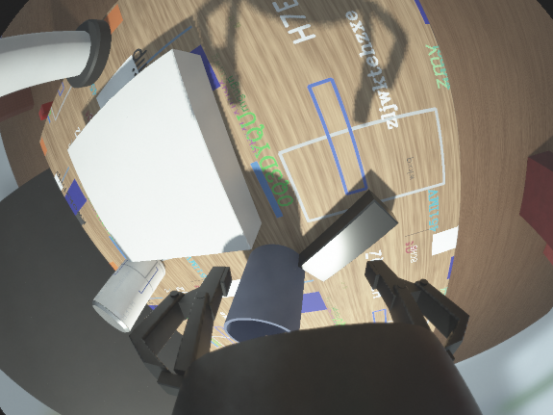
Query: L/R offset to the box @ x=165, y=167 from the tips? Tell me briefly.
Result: From here, 10.4 centimeters left.
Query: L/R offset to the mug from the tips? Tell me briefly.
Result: From here, 2.3 centimeters left.
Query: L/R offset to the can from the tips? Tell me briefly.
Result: From here, 21.1 centimeters left.
